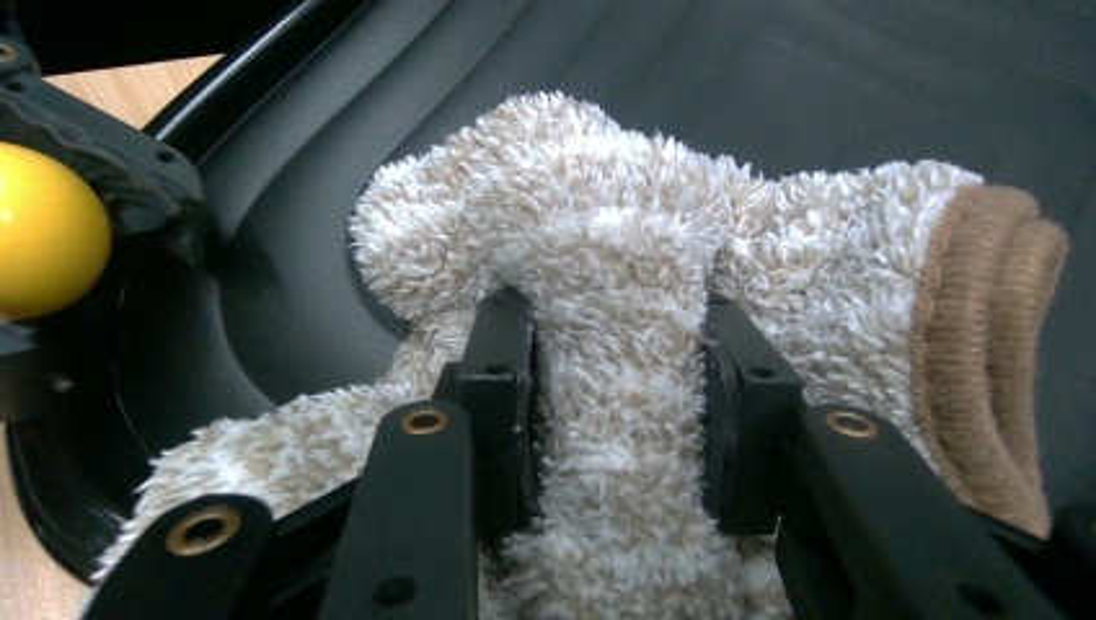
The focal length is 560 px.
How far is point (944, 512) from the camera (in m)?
0.06
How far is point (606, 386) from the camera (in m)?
0.09
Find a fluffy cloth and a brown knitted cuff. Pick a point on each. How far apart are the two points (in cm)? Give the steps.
Fluffy cloth: at (557, 205), depth: about 10.8 cm
Brown knitted cuff: at (993, 259), depth: about 9.5 cm
Gap across the image: about 7.5 cm
Depth gap = 10.8 - 9.5 = 1.3 cm
Distance = sqrt(gap across the image^2 + depth gap^2) = sqrt(7.5^2 + 1.3^2) = 7.6 cm
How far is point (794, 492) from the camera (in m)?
0.07
